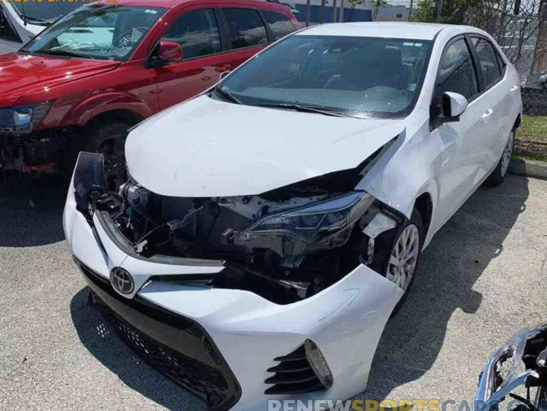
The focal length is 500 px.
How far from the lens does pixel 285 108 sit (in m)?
3.34

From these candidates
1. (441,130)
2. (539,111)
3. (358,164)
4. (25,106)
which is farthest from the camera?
(539,111)

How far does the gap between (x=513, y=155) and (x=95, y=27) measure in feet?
17.2

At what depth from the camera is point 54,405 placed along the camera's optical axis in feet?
8.06

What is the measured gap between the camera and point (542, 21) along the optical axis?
6.80 metres

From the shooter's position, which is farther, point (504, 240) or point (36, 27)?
point (36, 27)

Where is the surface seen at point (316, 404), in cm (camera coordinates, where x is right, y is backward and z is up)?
(20, -228, -90)

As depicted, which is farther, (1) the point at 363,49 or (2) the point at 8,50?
(2) the point at 8,50

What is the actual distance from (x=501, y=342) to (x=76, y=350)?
2472mm

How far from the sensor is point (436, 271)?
3780mm

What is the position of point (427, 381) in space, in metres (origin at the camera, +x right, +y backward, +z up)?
(0.83, -2.68, -0.94)

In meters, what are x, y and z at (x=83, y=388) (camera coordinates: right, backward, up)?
(-0.97, -2.57, -0.93)

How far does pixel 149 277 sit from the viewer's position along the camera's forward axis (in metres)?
2.25

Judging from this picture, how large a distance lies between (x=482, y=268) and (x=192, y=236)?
241 centimetres

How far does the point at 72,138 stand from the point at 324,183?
108 inches

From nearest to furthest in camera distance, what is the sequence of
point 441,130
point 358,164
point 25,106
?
point 358,164 → point 441,130 → point 25,106

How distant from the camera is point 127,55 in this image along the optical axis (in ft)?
15.9

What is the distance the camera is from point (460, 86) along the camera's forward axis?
3848 millimetres

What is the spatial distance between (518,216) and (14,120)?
4598 mm

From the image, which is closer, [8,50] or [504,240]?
[504,240]

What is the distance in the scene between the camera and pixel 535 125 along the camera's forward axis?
7.33 meters

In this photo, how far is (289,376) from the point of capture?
223cm

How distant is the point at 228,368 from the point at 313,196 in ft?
2.97
